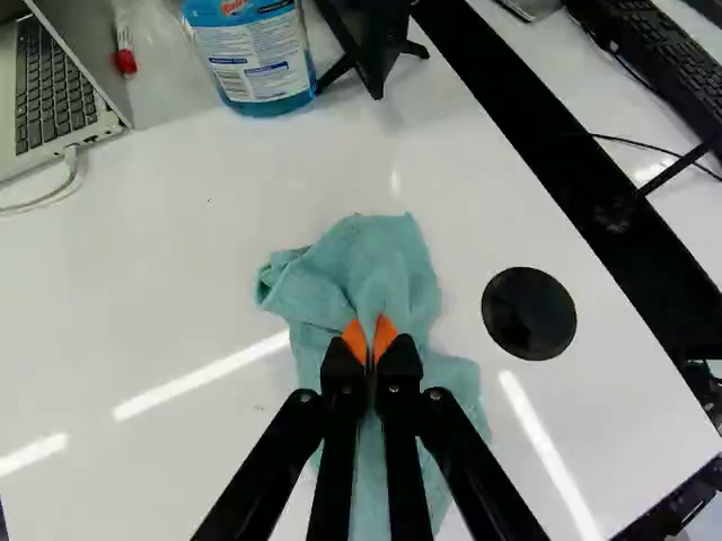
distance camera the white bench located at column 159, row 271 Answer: Approximately 10.4 inches.
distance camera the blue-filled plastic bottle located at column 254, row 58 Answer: Approximately 10.0 inches.
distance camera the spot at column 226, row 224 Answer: Approximately 11.0 inches.
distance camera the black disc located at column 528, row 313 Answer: Approximately 10.0 inches.
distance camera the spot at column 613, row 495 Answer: Approximately 8.4 inches.
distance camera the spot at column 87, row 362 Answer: Approximately 9.4 inches.
